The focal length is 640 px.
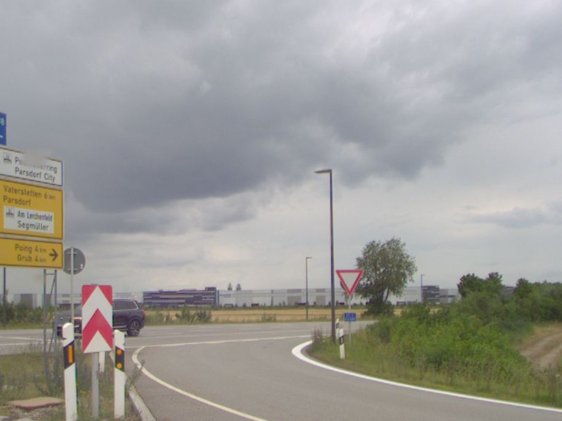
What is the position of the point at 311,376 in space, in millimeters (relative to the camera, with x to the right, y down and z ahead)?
(698, 3733, 14942)

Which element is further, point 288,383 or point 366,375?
point 366,375

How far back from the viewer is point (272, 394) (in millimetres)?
10762

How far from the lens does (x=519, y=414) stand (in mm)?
9969

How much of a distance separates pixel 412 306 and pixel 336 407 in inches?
910

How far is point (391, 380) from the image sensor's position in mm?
15418

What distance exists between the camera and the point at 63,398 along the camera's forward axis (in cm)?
808

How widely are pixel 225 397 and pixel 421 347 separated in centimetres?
1154

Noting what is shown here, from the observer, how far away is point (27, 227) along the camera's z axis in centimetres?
1261

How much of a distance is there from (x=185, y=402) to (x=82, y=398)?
1.79 metres

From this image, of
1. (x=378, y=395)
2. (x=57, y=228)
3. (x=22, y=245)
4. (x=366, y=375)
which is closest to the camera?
(x=378, y=395)

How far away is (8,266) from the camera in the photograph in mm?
14043

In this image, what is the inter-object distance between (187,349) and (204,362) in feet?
15.8

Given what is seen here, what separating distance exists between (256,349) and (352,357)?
5.27 metres

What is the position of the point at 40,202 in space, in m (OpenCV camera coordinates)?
(-4.99, -0.18, 12.96)

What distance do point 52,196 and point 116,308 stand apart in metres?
6.69

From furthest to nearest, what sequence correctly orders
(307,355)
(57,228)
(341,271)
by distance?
(341,271) > (307,355) > (57,228)

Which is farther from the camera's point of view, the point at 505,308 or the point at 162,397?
the point at 505,308

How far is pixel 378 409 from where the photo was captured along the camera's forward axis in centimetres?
950

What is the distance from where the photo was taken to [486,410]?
34.0ft

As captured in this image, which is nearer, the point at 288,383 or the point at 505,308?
the point at 288,383

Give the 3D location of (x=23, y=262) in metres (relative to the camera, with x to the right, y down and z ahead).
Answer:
(-5.18, 0.97, 12.40)

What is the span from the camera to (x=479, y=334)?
23.4 m
